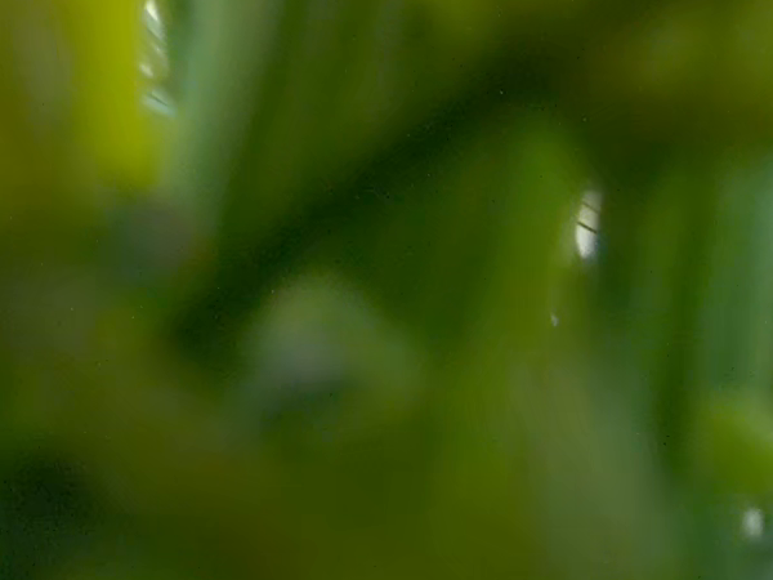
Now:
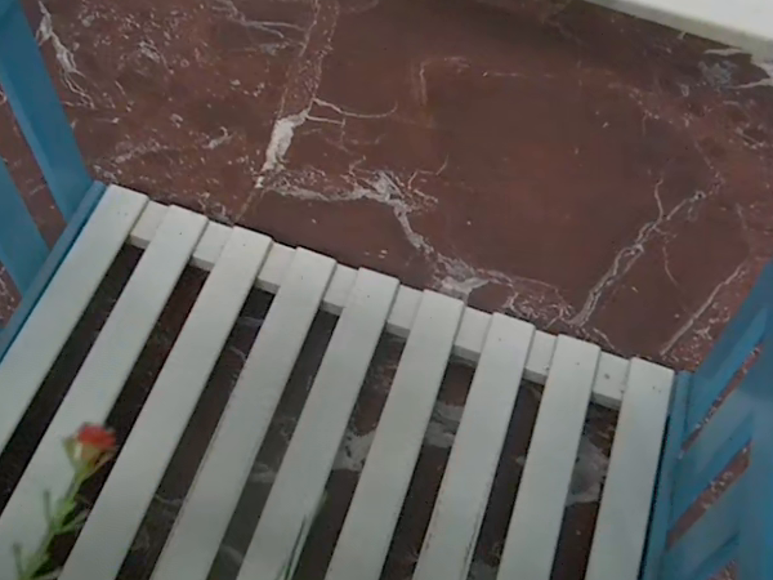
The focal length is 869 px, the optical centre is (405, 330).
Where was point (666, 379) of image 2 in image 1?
out of view
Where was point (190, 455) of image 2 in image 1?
out of view
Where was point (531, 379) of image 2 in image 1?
out of view
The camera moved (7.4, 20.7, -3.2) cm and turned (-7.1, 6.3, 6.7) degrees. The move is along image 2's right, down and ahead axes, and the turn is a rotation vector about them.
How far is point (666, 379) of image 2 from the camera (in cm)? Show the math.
Same point in image 1: out of view, so can't triangulate
Depth by eye ≈ 37.6 cm
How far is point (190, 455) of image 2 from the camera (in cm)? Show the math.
Same point in image 1: out of view, so can't triangulate
Depth by eye ≈ 35.2 cm
